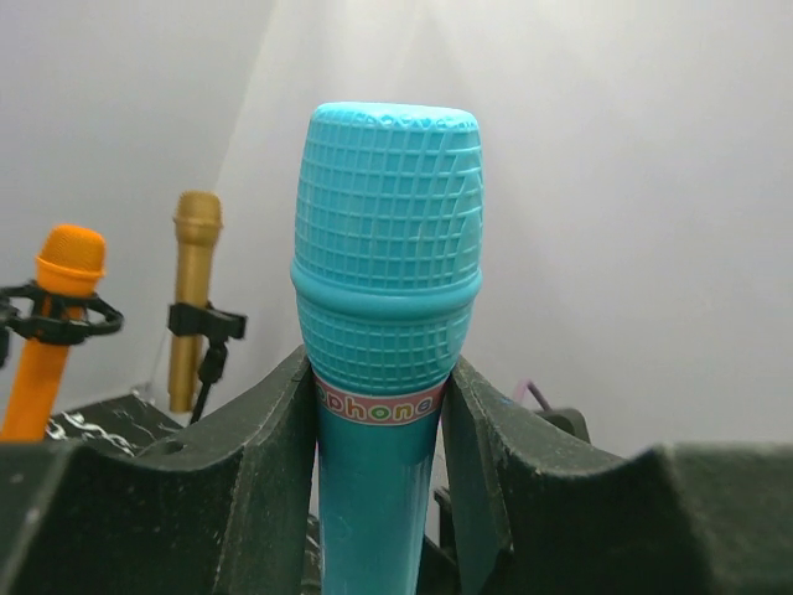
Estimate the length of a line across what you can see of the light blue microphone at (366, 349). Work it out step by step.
Real span ≈ 3.7 cm
Opposite edges: (306, 348), (459, 351)
Span in pixels = sqrt((459 - 306)^2 + (351 - 348)^2) = 153 px
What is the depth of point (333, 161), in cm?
9.4
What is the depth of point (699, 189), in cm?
52.1
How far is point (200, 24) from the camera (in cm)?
64.2
